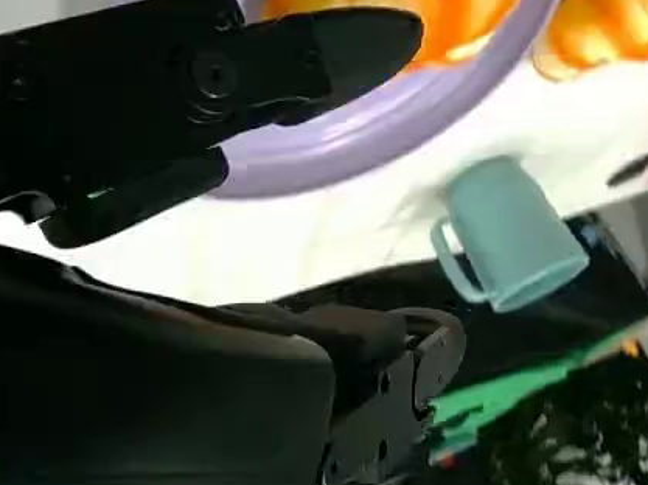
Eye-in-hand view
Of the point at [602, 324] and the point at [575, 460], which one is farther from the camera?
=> the point at [575, 460]
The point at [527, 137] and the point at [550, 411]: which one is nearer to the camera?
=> the point at [527, 137]
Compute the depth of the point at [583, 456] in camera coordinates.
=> 402 centimetres
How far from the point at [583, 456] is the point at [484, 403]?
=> 345 centimetres
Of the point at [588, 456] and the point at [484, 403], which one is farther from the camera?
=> the point at [588, 456]
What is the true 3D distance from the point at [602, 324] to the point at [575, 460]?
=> 348 centimetres
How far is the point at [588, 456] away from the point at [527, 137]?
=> 419 centimetres
